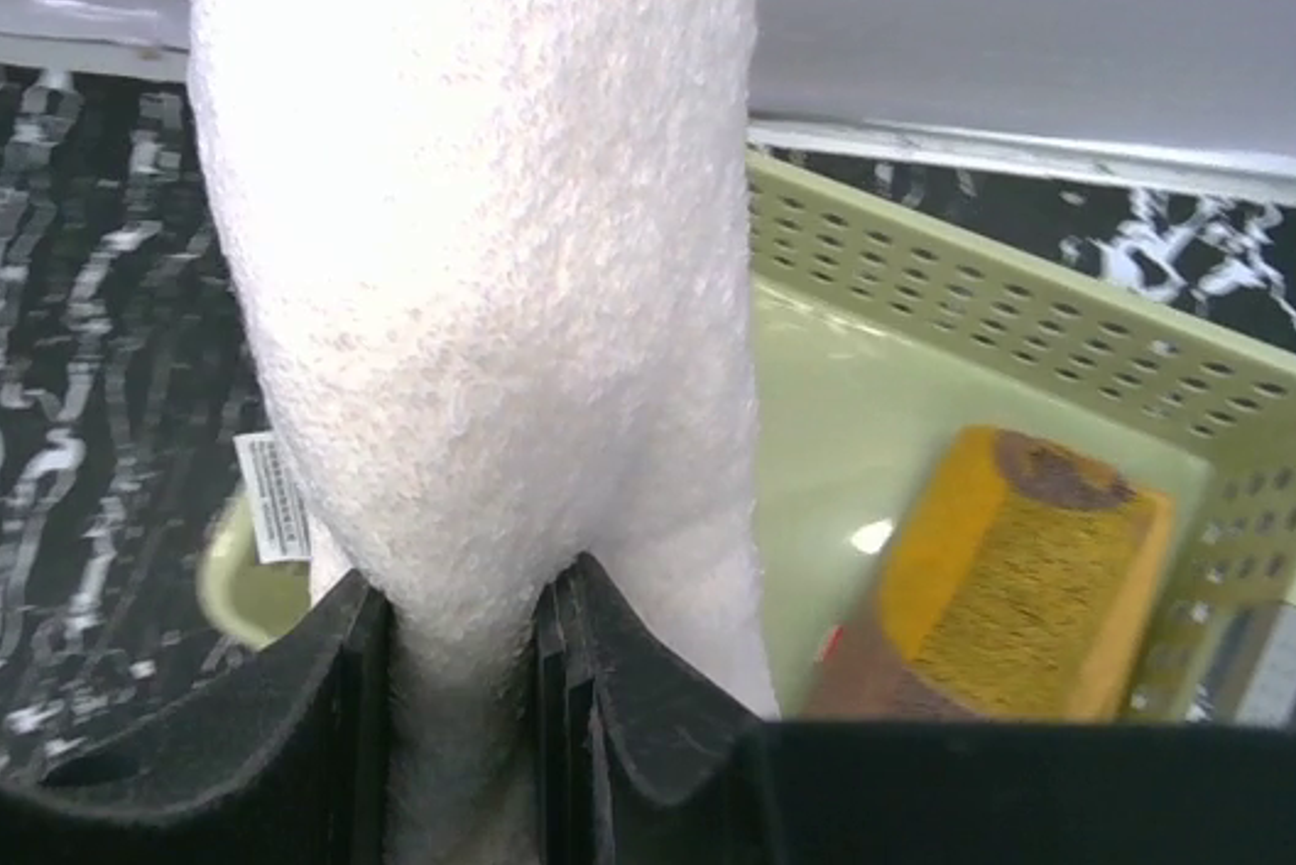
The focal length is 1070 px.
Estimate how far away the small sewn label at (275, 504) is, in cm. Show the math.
Real span: about 4.4 cm
Edge pixels: (261, 431), (287, 561)
Span in pixels = sqrt((287 - 261)^2 + (561 - 431)^2) = 133 px
Depth = focal length * real span / span in pixels = 1070 * 4.4 / 133 = 35.4 cm
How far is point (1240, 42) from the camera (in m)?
0.335
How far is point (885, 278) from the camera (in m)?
0.361
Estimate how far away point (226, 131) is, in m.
0.108
